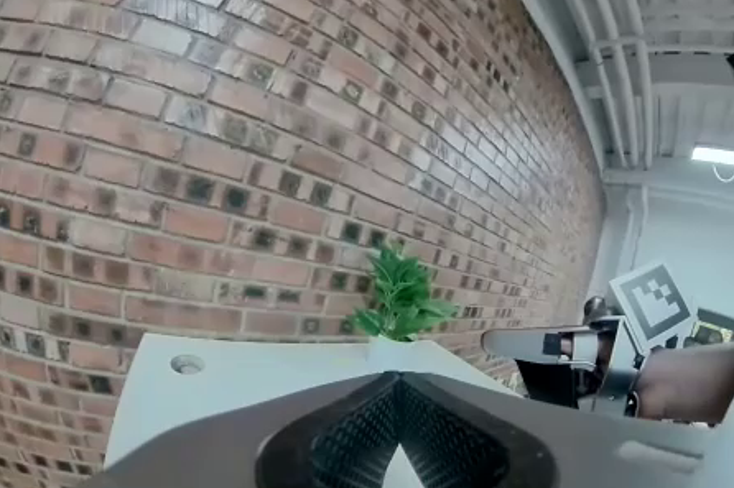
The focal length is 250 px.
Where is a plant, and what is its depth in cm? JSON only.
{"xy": [404, 308], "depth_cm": 53.0}
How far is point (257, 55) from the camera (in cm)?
35.4
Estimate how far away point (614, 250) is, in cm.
256.9
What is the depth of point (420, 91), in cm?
59.2
